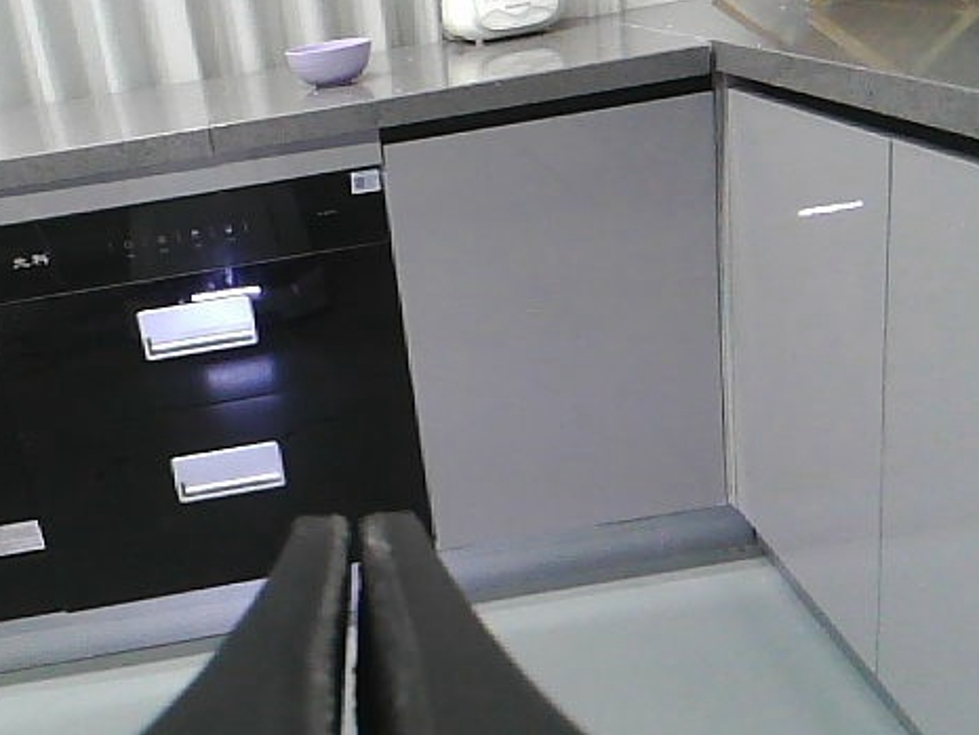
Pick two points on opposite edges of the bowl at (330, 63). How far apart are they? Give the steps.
True size ≈ 12.1 cm
Opposite edges: (290, 69), (370, 58)
Size in pixels = √((370 - 290)² + (69 - 58)²) = 81 px
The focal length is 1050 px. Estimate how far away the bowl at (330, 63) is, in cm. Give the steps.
Distance = focal length · true size / size in pixels = 1050 · 12.1 / 81 = 156.9 cm
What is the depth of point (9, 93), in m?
2.041
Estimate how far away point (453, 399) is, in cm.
159.3
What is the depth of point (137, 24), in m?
2.022
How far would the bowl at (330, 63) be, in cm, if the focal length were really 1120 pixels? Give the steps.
Distance = focal length · true size / size in pixels = 1120 · 12.1 / 81 = 167.3 cm
